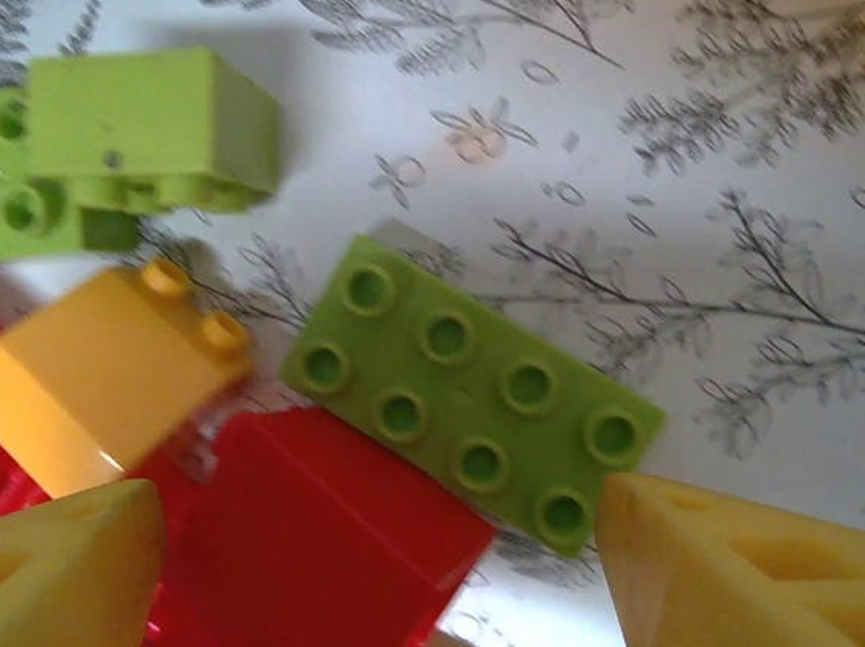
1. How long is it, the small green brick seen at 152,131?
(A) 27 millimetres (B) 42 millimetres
(B) 42 millimetres
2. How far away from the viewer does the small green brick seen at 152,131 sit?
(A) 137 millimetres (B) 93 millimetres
(B) 93 millimetres
